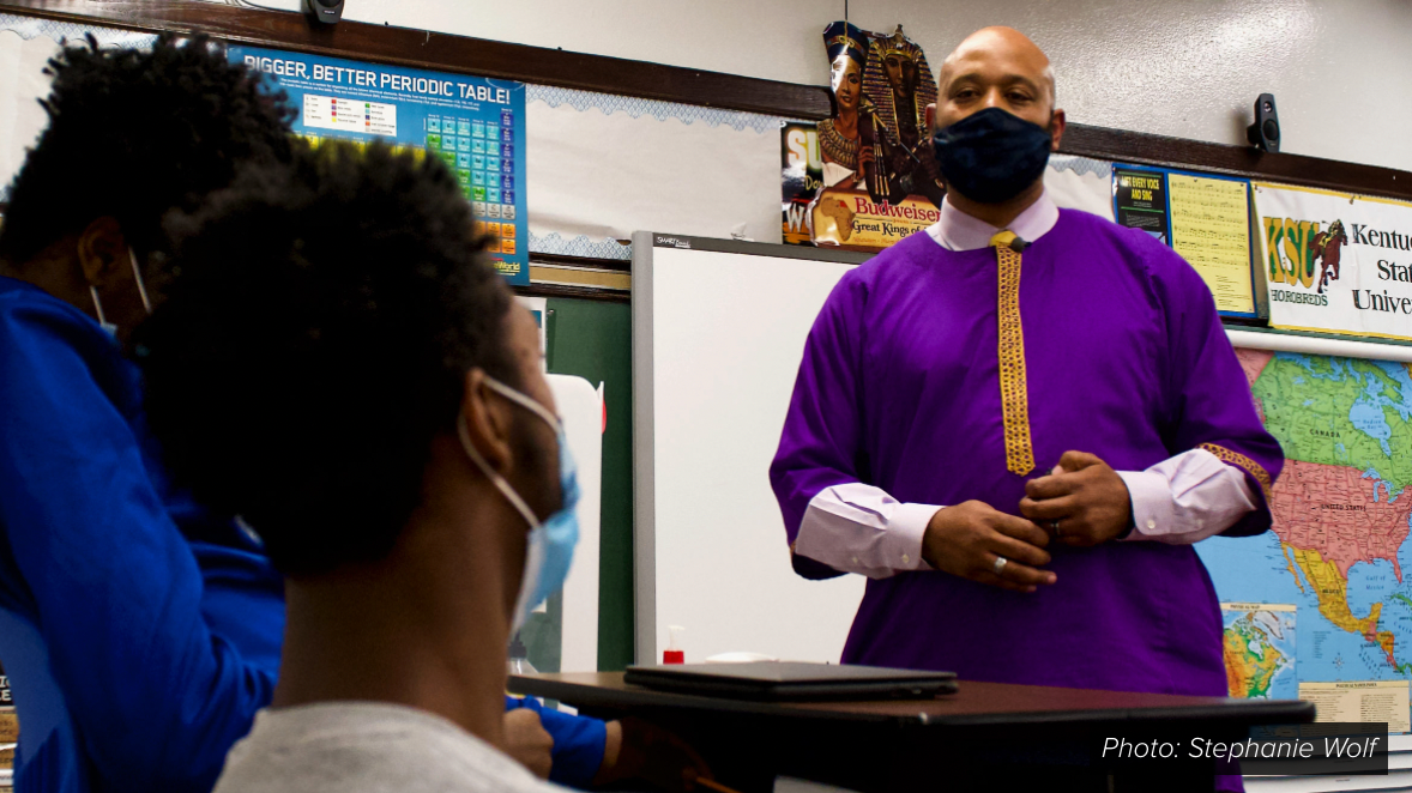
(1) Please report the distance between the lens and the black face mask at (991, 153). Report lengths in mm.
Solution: About 1983 mm.
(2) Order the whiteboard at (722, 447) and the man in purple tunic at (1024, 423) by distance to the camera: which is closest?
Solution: The man in purple tunic is closer.
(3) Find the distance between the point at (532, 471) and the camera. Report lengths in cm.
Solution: Maybe 118.9 cm.
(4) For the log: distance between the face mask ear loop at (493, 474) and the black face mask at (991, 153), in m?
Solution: ~1.014 m
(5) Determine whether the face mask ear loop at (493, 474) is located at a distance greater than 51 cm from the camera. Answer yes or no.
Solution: Yes
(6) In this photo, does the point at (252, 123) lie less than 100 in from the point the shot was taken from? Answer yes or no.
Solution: Yes
